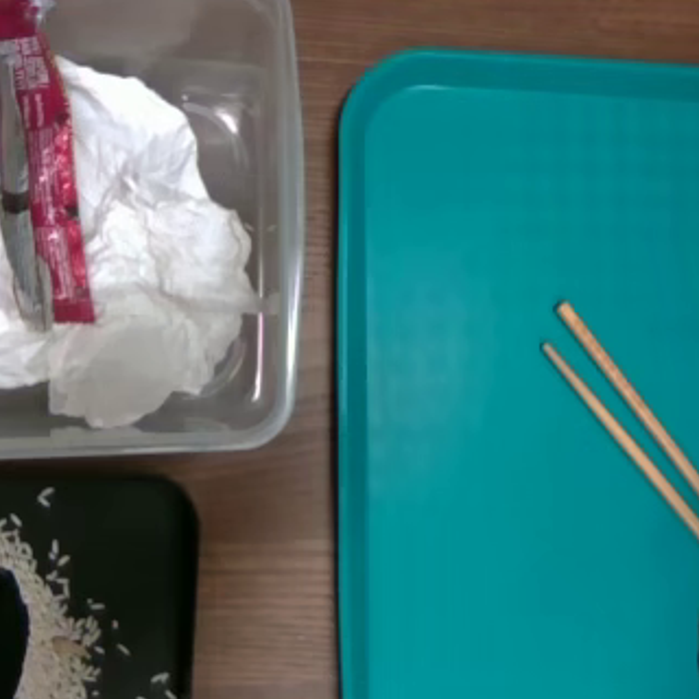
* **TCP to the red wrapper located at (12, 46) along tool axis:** 8 inches
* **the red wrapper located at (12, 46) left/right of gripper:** left
